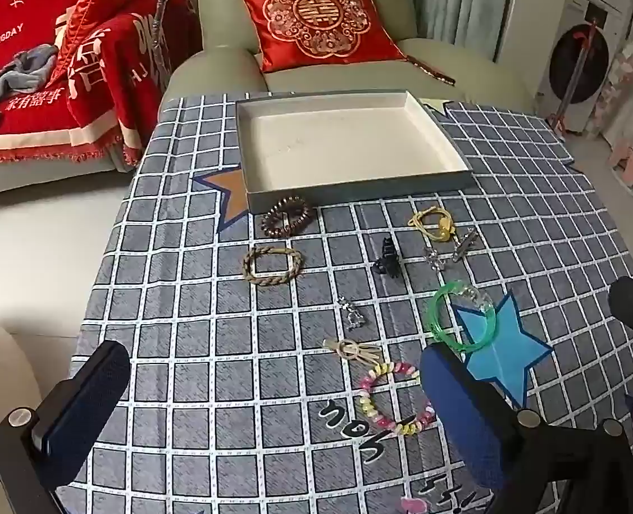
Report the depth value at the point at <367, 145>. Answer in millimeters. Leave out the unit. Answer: 473
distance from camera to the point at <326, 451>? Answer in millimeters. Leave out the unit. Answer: 253
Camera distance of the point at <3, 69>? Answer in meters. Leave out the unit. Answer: 0.75
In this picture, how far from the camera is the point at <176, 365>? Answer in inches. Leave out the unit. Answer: 11
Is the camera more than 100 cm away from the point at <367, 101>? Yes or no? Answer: no
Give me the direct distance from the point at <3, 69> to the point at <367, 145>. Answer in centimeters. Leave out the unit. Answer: 137
